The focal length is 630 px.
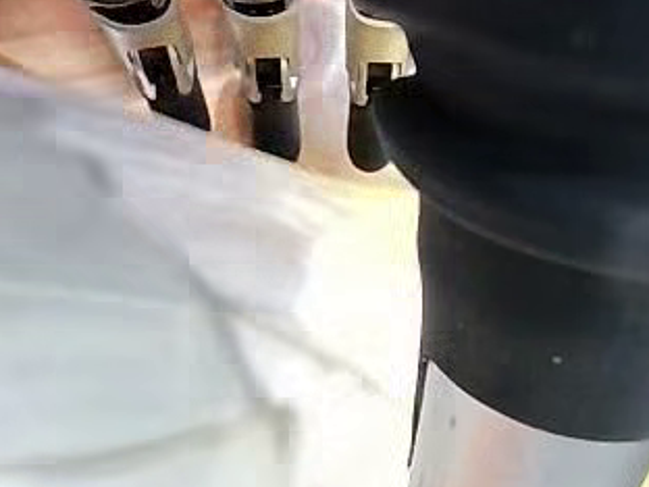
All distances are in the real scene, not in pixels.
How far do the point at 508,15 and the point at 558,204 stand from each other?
1.6cm

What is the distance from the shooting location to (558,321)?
6.4cm

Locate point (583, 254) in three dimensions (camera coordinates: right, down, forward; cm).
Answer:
(2.3, 0.1, 5.6)

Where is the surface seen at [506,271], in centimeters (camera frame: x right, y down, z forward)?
(1.9, 0.3, 6.4)

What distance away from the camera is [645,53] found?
48 mm

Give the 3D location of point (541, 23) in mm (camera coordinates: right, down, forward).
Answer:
(17, -16, 50)

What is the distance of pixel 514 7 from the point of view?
1.98 inches

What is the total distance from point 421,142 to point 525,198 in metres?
0.01

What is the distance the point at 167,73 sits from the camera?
15.9cm

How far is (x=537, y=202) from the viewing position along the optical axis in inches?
2.21

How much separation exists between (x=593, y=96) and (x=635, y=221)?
0.038ft

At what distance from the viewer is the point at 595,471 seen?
0.07 meters

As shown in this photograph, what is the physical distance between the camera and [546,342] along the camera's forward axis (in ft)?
0.21

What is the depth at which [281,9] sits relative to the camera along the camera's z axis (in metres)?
0.15

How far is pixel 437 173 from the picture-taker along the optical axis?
0.06 m
